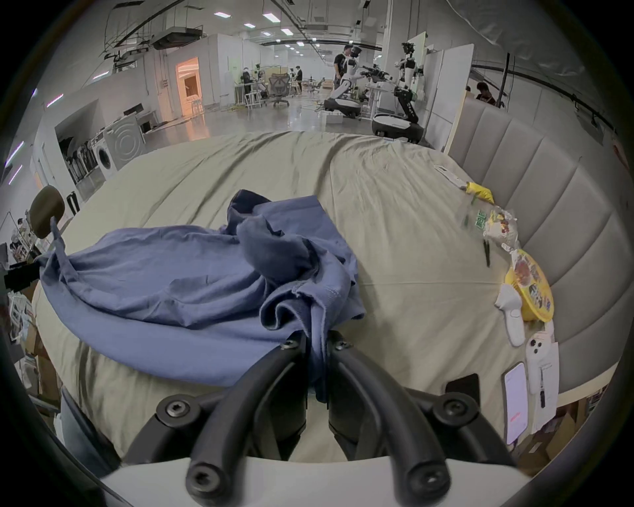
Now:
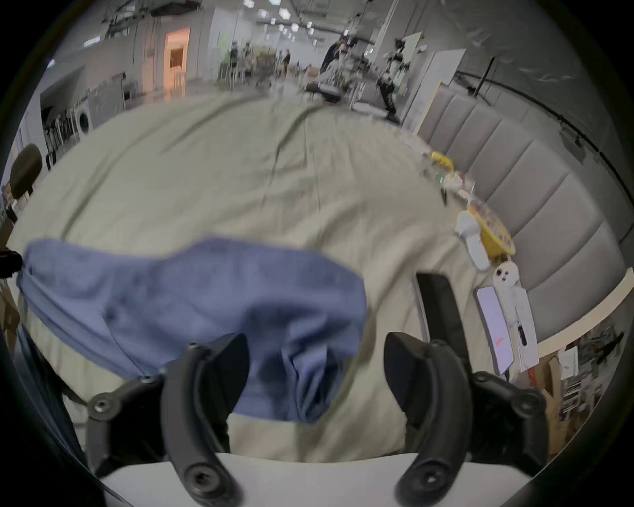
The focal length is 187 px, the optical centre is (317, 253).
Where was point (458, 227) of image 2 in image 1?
[500, 300]
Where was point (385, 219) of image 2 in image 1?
[424, 321]
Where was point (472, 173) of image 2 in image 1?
[512, 206]
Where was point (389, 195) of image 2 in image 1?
[430, 279]
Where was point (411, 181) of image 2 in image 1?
[452, 243]
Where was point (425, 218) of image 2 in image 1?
[467, 299]
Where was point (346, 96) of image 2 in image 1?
[364, 106]
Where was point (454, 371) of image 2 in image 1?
on the gripper
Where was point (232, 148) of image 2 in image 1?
hidden
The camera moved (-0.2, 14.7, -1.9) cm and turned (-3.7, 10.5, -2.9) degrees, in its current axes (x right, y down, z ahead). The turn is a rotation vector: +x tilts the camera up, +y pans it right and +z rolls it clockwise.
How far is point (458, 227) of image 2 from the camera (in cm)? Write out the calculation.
Match in image 1: (500, 300)
Lens distortion: too large to triangulate
Estimated depth ≈ 33.2 cm
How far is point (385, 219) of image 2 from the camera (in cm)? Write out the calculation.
Match in image 1: (424, 321)
Lens distortion: too large to triangulate
Estimated depth ≈ 28.9 cm
